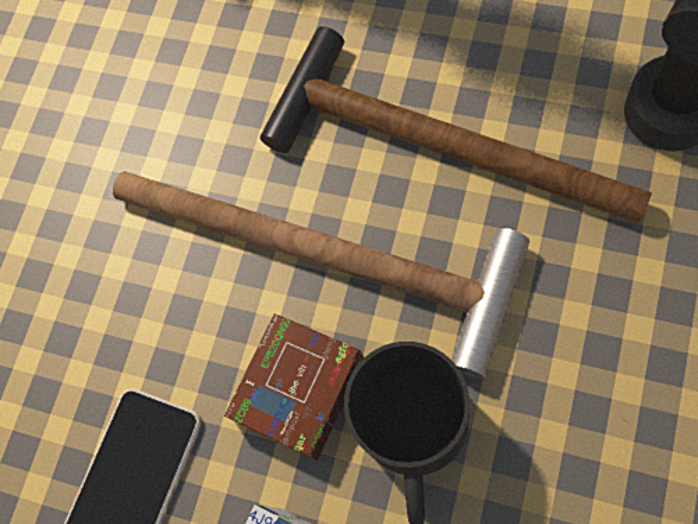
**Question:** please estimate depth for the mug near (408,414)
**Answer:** 58.5cm or so.

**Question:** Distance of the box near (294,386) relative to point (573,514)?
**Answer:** Close to 21.3cm.

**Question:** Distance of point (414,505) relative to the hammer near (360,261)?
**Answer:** It comes to 18.7cm.

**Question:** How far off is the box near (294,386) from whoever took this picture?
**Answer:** Its depth is about 57.7cm.

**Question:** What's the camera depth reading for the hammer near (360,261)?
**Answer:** The hammer near (360,261) sits about 60.6cm away.

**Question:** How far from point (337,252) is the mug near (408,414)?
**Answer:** 13.2cm or so.

